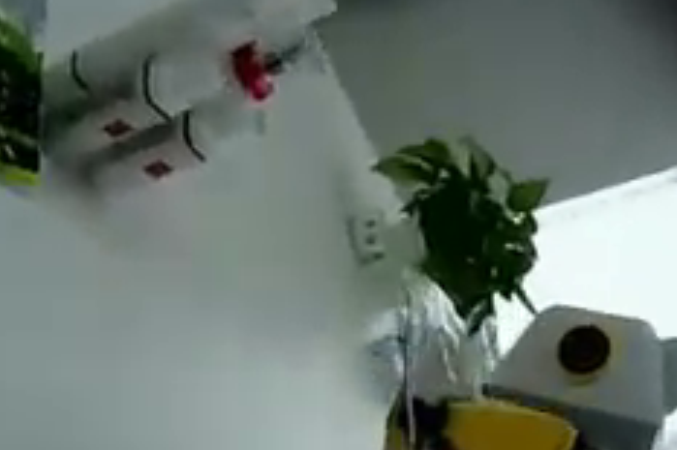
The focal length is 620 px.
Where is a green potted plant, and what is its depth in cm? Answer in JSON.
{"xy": [466, 225], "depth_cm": 111.0}
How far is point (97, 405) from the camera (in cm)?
29.7
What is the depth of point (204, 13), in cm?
30.7
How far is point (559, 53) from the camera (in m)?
2.949
